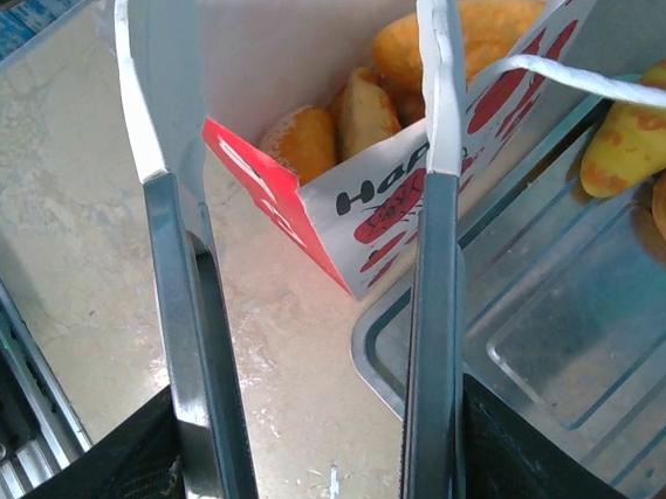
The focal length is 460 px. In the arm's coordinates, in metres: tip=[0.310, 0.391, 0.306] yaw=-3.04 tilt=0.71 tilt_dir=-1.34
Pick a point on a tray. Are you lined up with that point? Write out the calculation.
Tray: pixel (577, 319)
Where the gripper would land if lowered straight down: (365, 358)
Gap right in the picture ≈ 0.170 m
Gap up in the picture ≈ 0.029 m
Picture right, in the arm's axes = (cos(yaw), sin(yaw)) = (cos(-3.04), sin(-3.04)) = (-0.995, -0.101)
Picture up, in the arm's axes = (-sin(yaw), cos(yaw)) = (0.101, -0.995)
Move = gap right · picture right + gap up · picture up = 0.170 · (-0.995, -0.101) + 0.029 · (0.101, -0.995) = (-0.166, -0.046) m
Target = tip + move = (0.310, 0.391) + (-0.166, -0.046) = (0.144, 0.345) m
Distance to move = √((-0.166)² + (-0.046)²) = 0.172 m
Lined up (within 0.02 m)? 0.172 ≥ 0.02, so no
